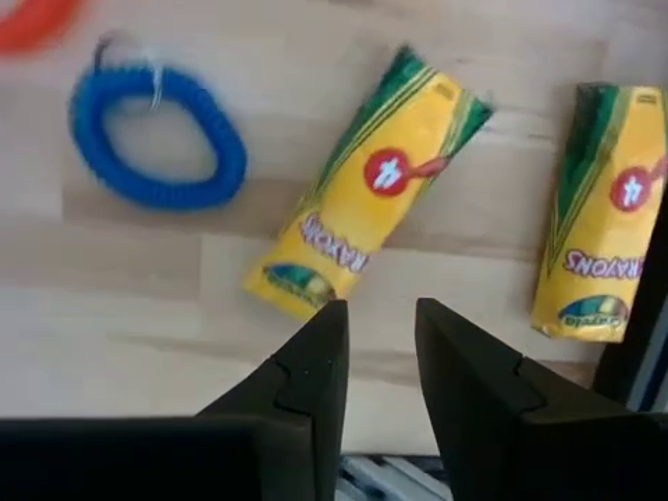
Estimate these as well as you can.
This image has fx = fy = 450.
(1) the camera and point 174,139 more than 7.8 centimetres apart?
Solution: yes
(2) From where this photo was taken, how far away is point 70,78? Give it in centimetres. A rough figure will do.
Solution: Estimated at 15 centimetres.
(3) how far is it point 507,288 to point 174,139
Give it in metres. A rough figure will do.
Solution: Best guess: 0.14 metres.
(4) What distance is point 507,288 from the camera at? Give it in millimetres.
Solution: Its depth is about 186 millimetres.
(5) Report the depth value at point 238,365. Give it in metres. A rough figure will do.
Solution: 0.19 metres from the camera.
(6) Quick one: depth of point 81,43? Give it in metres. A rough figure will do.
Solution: 0.14 metres.
